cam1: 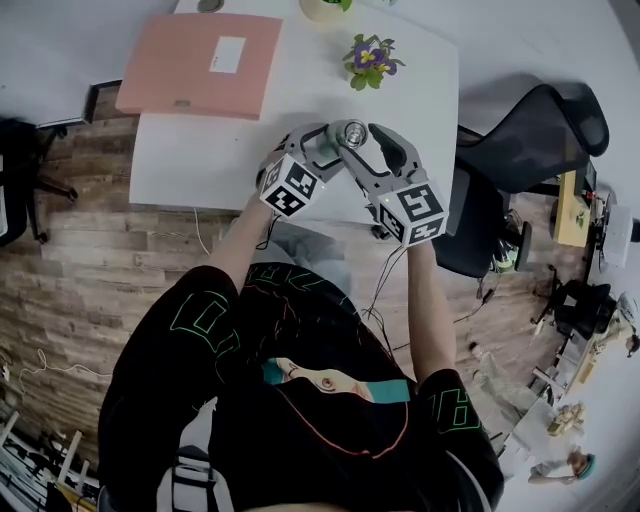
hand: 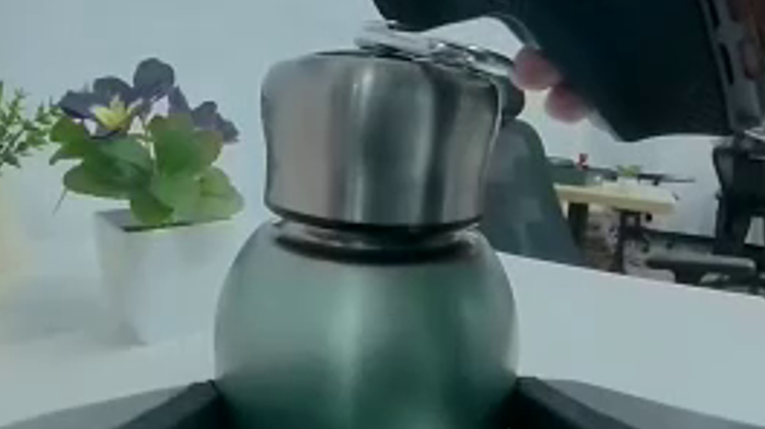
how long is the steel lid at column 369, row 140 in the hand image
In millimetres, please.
42 millimetres
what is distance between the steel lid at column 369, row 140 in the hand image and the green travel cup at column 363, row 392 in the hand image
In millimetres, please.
41 millimetres
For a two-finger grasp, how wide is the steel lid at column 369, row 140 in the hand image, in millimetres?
29 millimetres
